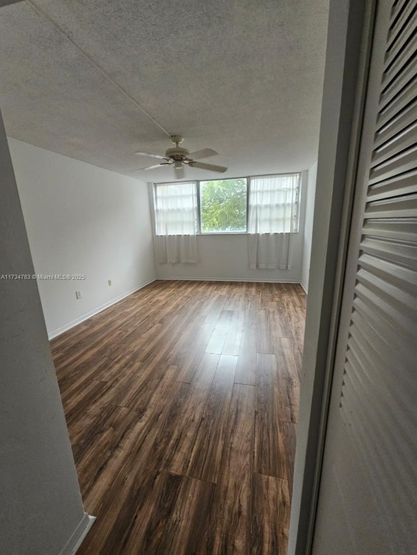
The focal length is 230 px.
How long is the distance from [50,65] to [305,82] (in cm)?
163

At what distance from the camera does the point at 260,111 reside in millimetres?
1937

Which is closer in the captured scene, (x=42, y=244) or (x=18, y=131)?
(x=18, y=131)

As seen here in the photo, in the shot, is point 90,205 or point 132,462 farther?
point 90,205

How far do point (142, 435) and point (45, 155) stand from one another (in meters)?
3.22

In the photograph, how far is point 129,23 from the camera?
3.54ft

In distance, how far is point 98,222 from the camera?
3654 millimetres

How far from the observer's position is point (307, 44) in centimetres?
125

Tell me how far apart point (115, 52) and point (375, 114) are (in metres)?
1.50

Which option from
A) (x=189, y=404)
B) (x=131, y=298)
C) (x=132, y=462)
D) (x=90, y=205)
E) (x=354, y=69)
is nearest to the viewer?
(x=354, y=69)

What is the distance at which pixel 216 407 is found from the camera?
1680 millimetres

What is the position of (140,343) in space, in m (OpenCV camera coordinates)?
(-0.79, 0.77, 2.62)

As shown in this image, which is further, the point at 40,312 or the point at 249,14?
the point at 249,14

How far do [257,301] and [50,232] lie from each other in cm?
317

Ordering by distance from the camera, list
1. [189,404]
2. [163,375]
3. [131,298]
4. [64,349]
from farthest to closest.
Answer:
[131,298] > [64,349] > [163,375] > [189,404]

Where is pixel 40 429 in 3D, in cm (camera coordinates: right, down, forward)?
(-61, 55, 82)

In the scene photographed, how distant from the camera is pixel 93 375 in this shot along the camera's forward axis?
6.83 ft

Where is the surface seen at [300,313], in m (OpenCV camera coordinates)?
(1.35, 0.54, 3.33)

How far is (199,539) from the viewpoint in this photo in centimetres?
99

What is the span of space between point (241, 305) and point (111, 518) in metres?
2.94

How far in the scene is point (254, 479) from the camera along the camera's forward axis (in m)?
1.21

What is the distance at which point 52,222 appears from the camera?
2.84 m

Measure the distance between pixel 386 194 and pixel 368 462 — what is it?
48 cm
